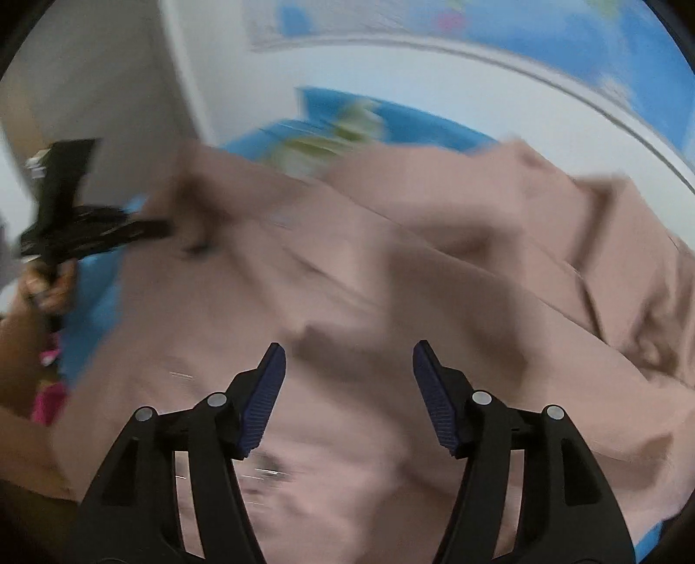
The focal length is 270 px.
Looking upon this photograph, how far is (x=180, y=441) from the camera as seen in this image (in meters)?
0.06

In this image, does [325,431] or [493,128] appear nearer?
[325,431]

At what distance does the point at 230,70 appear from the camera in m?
0.55

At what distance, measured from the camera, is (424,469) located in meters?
0.10

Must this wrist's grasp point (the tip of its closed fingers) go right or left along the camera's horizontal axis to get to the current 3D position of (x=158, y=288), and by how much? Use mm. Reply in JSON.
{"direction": "left", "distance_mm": 149}

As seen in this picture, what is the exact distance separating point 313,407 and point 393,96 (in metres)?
0.38

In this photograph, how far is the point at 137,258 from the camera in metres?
0.19

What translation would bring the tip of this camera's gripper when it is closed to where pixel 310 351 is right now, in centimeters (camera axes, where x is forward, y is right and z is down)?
(1.2, -2.1, 0.0)

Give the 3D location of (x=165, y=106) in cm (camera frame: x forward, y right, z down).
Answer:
(78.0, -80.6, -78.5)

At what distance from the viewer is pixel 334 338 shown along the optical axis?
14.2cm

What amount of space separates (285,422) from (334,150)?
28.2 centimetres

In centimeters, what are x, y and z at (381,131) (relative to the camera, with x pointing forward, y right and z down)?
(31.8, 4.6, -20.5)

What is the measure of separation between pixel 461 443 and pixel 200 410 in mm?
76

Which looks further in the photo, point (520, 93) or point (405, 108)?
point (405, 108)

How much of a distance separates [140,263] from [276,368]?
0.627 feet

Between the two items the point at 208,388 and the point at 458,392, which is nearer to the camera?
the point at 458,392

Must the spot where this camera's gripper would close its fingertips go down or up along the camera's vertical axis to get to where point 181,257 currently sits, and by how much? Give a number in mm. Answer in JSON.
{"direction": "up", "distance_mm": 57}

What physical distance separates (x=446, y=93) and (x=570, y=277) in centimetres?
24.8

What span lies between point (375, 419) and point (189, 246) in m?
0.19

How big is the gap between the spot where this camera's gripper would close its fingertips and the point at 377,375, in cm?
1.8

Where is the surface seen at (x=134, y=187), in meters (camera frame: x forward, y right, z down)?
(0.872, -0.968, -0.435)

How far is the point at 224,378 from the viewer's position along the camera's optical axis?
133 mm

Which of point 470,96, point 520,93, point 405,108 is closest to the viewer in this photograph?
point 520,93

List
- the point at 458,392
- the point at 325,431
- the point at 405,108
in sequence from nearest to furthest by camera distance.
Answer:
the point at 458,392 < the point at 325,431 < the point at 405,108

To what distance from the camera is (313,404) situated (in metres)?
0.12

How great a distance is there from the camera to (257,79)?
0.50 metres

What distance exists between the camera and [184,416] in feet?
0.22
